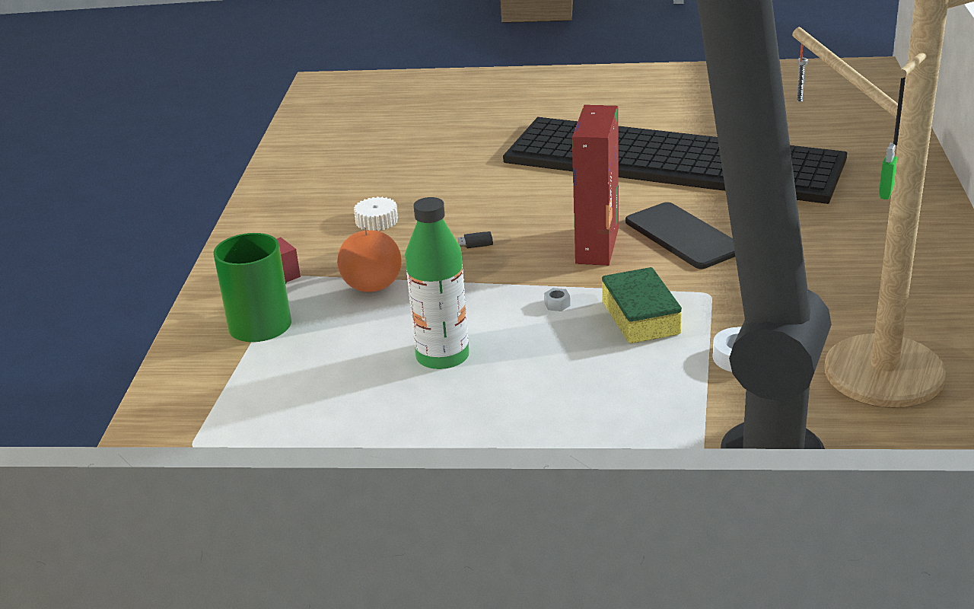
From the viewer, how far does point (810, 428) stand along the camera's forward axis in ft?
3.975

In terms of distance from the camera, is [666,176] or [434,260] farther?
[666,176]

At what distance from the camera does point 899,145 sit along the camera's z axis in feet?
3.745

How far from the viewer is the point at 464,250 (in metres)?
1.542

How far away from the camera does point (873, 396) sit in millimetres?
1228

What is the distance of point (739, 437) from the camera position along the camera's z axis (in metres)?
1.151

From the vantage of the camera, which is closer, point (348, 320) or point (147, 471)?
point (147, 471)

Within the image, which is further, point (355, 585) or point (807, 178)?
point (807, 178)

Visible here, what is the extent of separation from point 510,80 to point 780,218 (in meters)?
1.045

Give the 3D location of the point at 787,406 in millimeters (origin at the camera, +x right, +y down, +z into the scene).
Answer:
(254, 86, 1082)

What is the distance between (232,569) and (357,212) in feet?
2.636

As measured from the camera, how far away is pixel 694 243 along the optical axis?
1.507m

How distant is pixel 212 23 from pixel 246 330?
335.7 cm

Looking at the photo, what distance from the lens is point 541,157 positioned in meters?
1.714

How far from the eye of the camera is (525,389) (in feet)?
4.239

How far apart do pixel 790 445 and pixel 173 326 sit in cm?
70.2

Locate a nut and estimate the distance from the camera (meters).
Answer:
(557, 299), 1.408 meters

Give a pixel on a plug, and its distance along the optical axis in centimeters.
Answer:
(888, 173), 102.8 centimeters

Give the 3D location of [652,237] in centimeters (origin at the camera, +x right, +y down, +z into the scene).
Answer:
(19.7, -8.0, 152.9)
